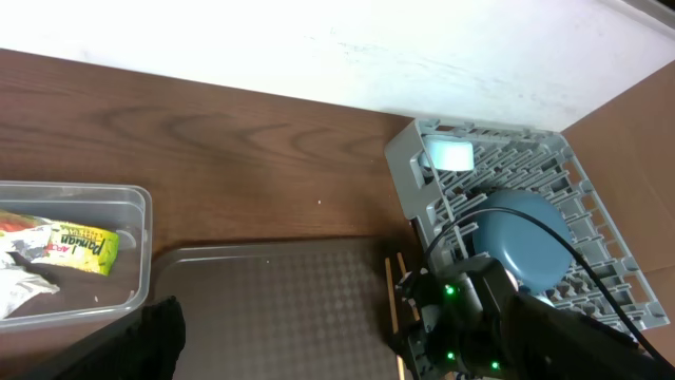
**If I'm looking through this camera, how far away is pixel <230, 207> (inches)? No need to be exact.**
about 20 in

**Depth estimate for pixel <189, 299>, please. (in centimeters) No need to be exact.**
about 43 cm

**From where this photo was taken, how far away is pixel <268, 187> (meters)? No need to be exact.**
about 0.55 m

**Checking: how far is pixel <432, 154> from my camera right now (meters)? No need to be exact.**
about 0.62 m

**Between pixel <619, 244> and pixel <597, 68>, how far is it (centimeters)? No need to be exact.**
about 39 cm

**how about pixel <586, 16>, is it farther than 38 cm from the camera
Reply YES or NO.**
YES

